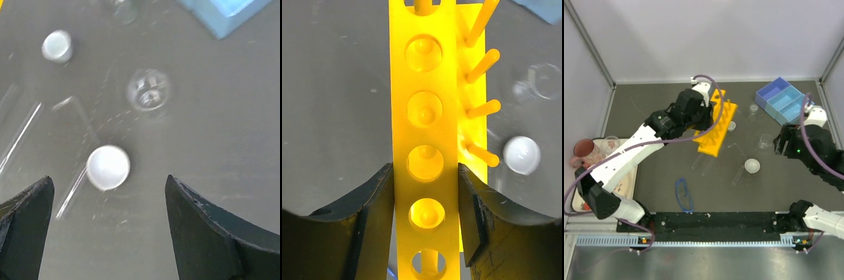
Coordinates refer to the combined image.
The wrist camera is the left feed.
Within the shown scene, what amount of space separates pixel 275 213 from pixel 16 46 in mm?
513

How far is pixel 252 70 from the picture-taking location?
44.6 cm

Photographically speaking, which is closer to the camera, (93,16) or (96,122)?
(96,122)

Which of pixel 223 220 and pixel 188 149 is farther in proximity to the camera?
pixel 188 149

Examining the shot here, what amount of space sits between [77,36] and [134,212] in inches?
12.53

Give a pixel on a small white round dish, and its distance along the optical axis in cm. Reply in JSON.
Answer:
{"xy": [108, 167], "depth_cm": 43.0}

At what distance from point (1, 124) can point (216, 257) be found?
487mm

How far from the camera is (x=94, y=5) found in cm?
49.9

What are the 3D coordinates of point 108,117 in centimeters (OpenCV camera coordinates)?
(-5.2, -3.7, 46.0)

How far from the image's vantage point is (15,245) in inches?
3.43

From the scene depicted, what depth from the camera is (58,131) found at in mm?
466

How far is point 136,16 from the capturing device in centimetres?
48.5

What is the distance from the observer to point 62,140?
1.516 ft

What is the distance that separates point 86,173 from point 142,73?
187 millimetres

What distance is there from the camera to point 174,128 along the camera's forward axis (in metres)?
0.444

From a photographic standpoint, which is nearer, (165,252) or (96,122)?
(165,252)

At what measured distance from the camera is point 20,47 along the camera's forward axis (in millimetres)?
503

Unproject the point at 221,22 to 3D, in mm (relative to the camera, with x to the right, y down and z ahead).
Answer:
(117, -171, 421)
